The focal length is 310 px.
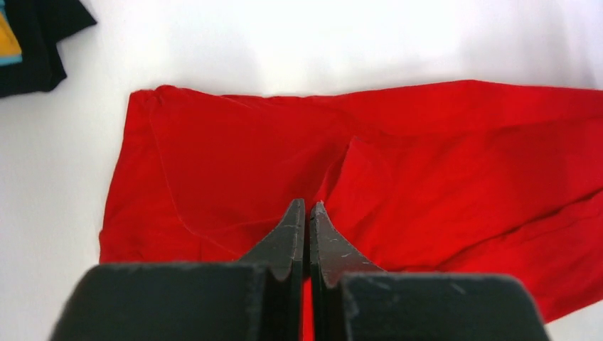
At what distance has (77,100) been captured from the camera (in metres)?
0.255

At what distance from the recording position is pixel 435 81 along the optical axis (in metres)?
0.328

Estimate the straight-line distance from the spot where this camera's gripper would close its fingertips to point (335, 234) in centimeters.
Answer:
4.8

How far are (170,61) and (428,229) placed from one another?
11.82 inches

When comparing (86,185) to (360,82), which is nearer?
(86,185)

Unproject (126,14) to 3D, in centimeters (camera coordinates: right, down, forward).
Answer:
(-15.7, -13.6, 26.4)

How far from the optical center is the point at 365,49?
12.25 inches

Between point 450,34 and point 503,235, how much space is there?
0.232 meters

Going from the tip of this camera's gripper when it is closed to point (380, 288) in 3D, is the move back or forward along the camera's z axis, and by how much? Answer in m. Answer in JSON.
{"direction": "back", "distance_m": 0.118}

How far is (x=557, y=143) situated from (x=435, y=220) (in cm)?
18.8

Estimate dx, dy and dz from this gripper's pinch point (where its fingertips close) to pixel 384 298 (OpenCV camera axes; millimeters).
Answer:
(8, -6, -118)

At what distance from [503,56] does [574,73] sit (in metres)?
0.105

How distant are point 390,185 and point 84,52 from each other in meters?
0.299

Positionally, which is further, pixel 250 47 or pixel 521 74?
pixel 521 74

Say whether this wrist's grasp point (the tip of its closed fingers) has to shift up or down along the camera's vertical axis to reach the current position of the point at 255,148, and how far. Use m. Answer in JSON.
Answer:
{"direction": "up", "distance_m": 0.039}

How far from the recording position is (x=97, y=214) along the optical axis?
0.845 ft

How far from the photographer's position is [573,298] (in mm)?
361

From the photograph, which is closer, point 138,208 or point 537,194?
point 138,208

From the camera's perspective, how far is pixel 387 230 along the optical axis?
312 mm

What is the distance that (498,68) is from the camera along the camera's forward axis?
13.62 inches

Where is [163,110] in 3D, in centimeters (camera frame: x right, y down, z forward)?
(-12.3, -5.1, 26.2)

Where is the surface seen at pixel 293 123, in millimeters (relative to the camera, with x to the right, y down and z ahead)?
(-13, -44, 288)

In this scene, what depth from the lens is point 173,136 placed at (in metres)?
0.266

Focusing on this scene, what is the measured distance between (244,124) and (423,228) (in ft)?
0.690

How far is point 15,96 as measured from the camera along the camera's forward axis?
0.245m
